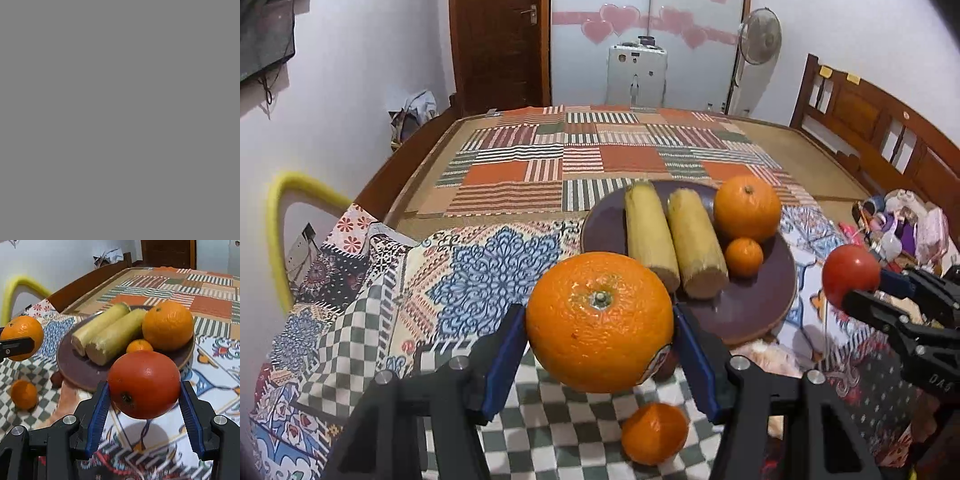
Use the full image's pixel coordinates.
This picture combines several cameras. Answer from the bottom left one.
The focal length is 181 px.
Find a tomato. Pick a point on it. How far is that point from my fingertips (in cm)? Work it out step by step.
Where the fingertips would meet: pixel (144, 392), depth ≈ 12.9 cm
Tomato: pixel (144, 384), depth ≈ 10.2 cm
Forward = object depth − fingertip depth = 10.2 − 12.9 = -2.7 cm
Right of the fingertips ≈ 0.0 cm
Down from the fingertips ≈ -1.2 cm
Distance = √(forward² + right² + down²) = √((-2.7)² + 0.0² + (-1.2)²) = 3.0 cm
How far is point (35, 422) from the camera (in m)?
0.168
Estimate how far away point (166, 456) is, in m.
0.138
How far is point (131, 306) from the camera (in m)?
0.330
